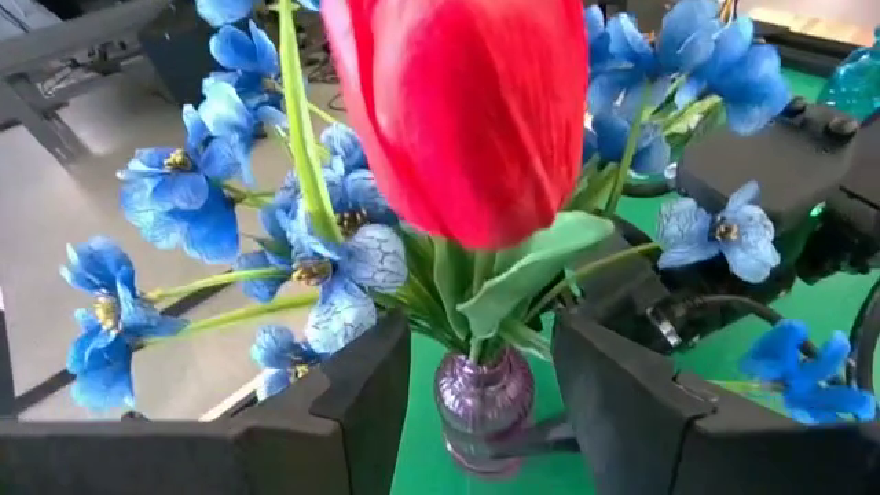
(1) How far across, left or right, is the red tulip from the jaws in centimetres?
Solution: Left 0.8 cm
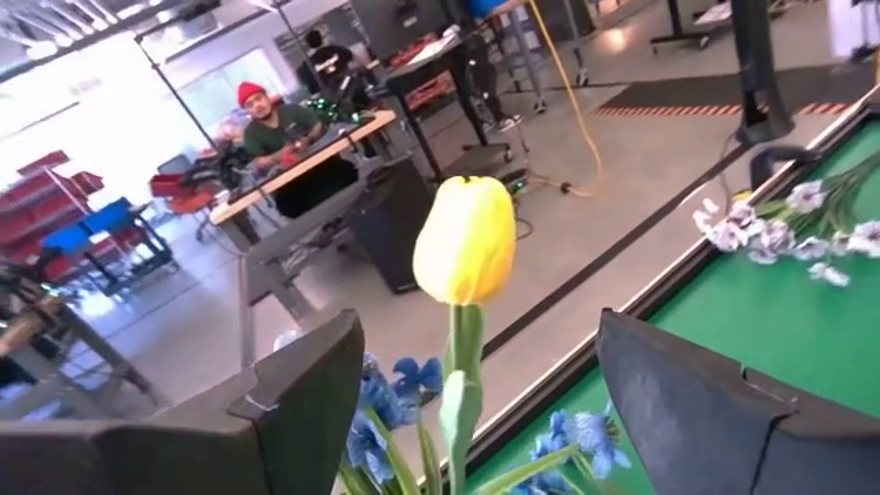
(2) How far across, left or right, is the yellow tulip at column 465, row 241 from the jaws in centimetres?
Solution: Left 0.4 cm
